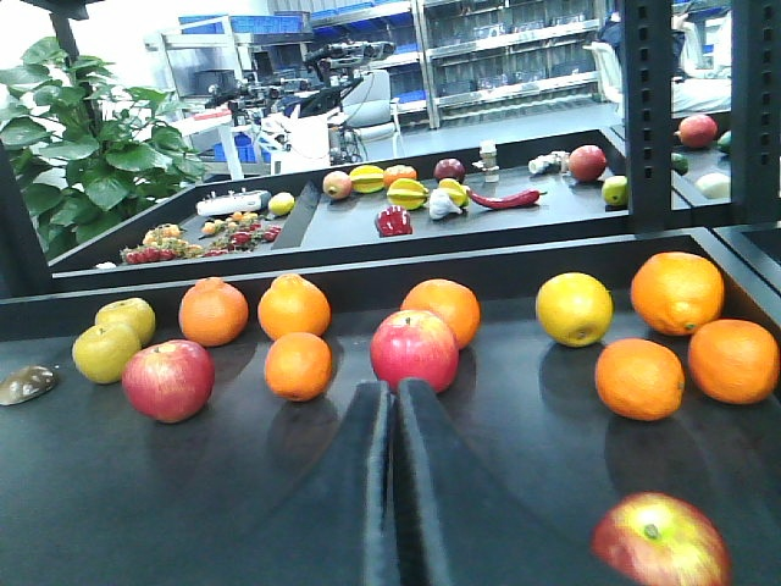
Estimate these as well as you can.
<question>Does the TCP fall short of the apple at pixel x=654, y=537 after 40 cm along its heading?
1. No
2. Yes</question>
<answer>1.</answer>
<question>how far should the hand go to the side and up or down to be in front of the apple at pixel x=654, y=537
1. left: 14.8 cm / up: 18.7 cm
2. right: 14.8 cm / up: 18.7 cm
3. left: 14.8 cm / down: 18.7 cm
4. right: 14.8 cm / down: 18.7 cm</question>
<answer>4.</answer>
